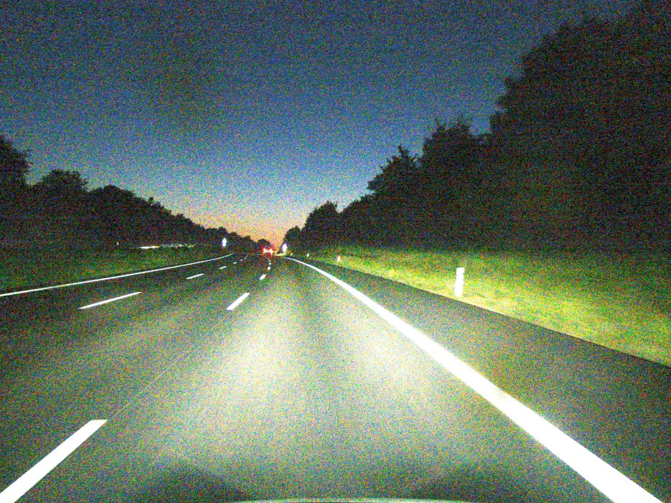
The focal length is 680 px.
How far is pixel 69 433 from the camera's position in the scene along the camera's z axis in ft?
18.2

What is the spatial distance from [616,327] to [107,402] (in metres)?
9.85

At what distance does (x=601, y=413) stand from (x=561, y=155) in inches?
956

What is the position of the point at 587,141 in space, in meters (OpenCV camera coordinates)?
(9.94, -4.16, 26.85)

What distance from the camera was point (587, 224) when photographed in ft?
76.4

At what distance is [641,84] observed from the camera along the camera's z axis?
22558mm

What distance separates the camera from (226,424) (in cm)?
595

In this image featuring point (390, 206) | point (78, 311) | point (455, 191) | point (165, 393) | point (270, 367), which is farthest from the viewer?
point (390, 206)

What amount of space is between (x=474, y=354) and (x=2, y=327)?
8914 millimetres

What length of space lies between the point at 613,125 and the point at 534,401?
1857cm

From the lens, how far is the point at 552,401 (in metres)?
6.92

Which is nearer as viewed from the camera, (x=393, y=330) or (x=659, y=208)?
(x=393, y=330)

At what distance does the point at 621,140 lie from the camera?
21.7 m

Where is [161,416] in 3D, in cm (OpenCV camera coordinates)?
(-160, 145, 621)

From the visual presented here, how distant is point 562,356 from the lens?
395 inches

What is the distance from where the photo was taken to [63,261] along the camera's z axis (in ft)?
103

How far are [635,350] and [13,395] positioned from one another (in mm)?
9156

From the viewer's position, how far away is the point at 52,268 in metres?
30.8

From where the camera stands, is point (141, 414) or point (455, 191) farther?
point (455, 191)

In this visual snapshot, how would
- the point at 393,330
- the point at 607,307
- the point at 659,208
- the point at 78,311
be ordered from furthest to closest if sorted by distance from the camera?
1. the point at 659,208
2. the point at 78,311
3. the point at 607,307
4. the point at 393,330

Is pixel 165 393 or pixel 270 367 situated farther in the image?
pixel 270 367

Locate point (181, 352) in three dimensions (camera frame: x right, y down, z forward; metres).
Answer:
(-2.31, 1.44, 10.12)

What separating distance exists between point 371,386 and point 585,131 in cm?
2338
